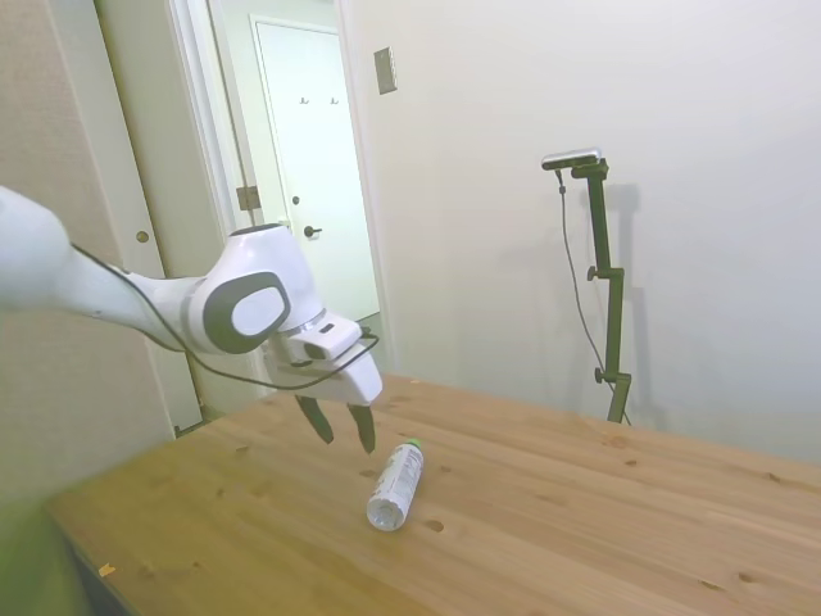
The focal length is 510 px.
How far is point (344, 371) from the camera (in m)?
0.646
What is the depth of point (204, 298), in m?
0.559
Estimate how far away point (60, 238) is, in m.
0.438
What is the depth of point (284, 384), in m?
0.760
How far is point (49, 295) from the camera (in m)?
0.444
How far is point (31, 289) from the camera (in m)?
0.420
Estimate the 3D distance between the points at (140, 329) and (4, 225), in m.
0.236
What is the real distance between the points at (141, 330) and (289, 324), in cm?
17.6
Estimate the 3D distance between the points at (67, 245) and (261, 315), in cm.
19.9
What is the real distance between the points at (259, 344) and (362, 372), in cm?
13.5
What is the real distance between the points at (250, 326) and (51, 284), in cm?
19.2
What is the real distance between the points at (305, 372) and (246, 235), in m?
0.212
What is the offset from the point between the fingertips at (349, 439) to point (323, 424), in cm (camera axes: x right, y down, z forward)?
-4.1, -2.1, 1.2
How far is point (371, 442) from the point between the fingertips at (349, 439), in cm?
4.9
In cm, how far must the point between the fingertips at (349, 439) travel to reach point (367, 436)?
5.5
